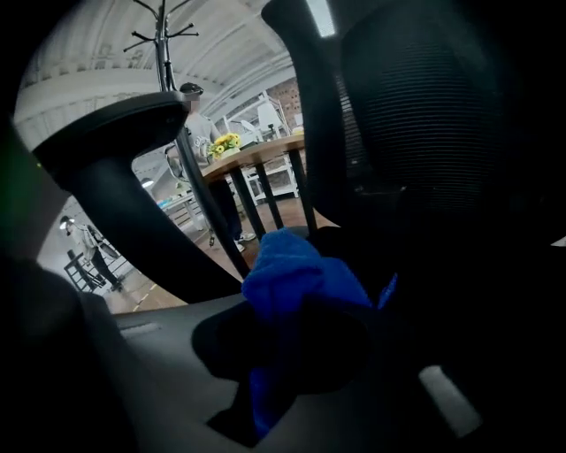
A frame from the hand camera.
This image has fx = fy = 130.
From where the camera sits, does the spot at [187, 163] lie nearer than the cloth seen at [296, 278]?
no
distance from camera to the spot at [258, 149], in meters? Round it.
around 0.44 m
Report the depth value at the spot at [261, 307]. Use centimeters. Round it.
around 8 cm
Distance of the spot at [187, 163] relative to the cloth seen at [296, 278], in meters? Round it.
around 0.46 m
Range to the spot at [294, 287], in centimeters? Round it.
around 8 cm
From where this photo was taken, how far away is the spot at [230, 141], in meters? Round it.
around 0.60 m
